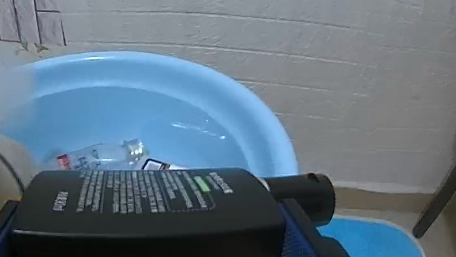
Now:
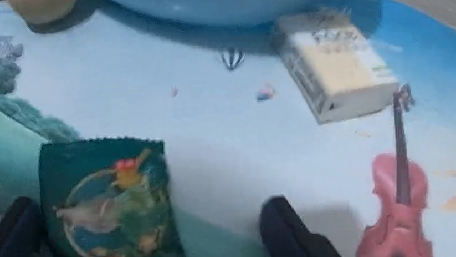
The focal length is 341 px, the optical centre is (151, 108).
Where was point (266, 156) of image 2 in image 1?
out of view
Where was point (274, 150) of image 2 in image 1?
out of view
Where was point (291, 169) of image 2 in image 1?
out of view
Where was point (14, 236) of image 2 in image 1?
on the gripper
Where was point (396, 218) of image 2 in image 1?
out of view
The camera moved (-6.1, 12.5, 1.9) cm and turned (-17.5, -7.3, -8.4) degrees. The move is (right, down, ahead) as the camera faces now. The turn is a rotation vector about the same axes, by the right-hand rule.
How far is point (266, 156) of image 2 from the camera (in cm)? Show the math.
In image 1: out of view, so can't triangulate
Depth ~ 13.7 cm
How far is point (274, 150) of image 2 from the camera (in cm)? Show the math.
In image 1: out of view, so can't triangulate
Depth ~ 13.9 cm
